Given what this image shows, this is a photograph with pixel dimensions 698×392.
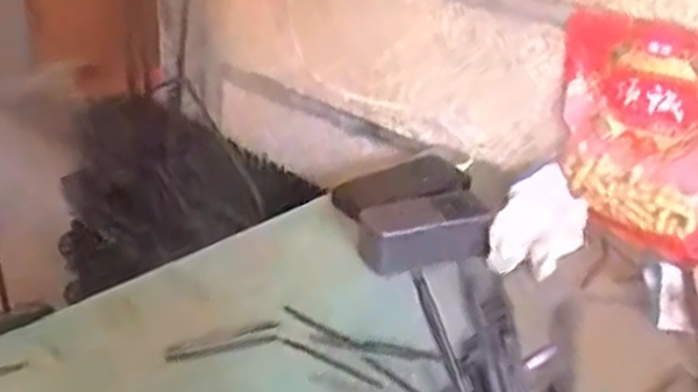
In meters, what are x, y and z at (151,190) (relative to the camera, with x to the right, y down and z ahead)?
(-0.339, -0.010, 1.449)

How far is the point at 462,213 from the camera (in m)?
0.841

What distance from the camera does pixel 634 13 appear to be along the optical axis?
0.878m

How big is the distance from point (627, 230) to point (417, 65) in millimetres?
387

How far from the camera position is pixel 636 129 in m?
0.898

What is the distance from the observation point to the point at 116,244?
4.908ft

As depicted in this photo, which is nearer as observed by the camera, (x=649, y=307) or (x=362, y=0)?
(x=649, y=307)

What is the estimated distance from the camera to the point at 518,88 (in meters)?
1.028

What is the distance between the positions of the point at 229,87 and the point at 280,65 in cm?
12.2

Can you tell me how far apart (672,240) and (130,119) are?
0.902 metres

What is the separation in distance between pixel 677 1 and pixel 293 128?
61.6cm

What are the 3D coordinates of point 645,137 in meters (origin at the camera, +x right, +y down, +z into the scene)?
(0.312, -0.061, 0.882)

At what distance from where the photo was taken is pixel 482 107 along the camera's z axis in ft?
3.542

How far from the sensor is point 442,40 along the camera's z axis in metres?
1.100

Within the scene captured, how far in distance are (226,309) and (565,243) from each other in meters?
0.374

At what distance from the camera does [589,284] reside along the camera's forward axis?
0.838 m

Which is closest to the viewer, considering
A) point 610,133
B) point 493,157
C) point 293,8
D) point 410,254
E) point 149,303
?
point 149,303

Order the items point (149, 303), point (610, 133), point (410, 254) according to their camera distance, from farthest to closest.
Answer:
point (610, 133), point (410, 254), point (149, 303)

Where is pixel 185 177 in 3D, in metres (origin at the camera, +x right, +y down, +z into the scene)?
(-0.275, -0.032, 1.418)

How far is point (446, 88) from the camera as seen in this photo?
3.660 ft

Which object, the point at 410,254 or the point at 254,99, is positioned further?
the point at 254,99

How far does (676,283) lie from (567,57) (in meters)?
0.292

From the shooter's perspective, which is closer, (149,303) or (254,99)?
(149,303)
